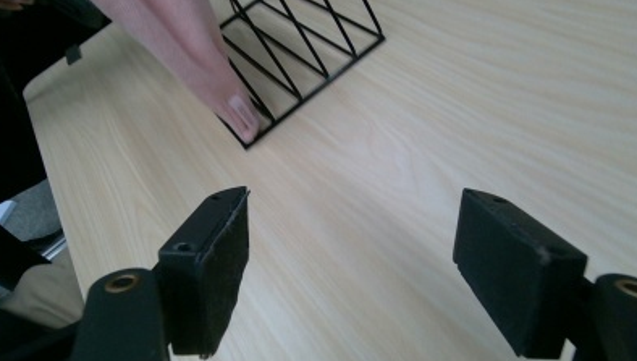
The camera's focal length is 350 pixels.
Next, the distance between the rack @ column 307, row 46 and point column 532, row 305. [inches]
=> roughly 12.7 in
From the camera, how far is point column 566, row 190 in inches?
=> roughly 8.0 in
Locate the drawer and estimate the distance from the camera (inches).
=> no drawer in view
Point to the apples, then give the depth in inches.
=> not in the image
